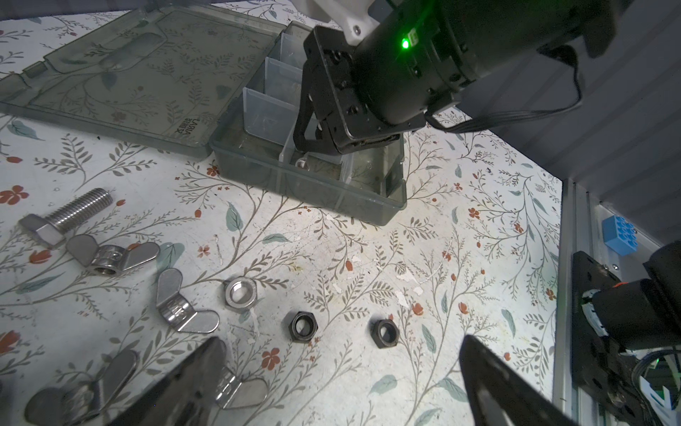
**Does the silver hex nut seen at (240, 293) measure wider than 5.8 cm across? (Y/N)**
N

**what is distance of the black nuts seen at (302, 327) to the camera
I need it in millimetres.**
approximately 200 mm

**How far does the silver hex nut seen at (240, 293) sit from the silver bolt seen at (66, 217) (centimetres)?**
approximately 13.8 cm

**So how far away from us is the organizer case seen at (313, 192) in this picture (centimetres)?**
approximately 24.5 cm

